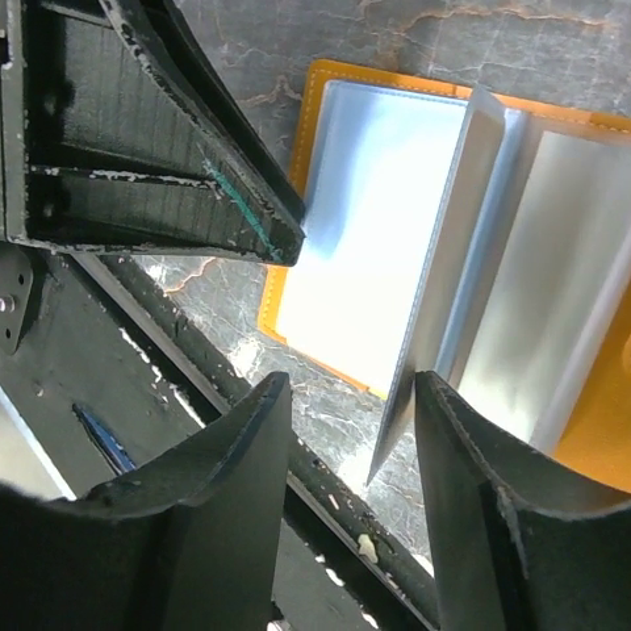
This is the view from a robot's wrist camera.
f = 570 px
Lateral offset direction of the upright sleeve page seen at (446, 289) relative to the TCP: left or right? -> Right
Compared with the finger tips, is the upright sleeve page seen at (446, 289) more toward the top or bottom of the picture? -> Top
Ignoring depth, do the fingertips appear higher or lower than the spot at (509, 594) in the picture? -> Higher
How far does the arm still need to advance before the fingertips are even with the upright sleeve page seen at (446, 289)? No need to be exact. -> Around 0.02 metres
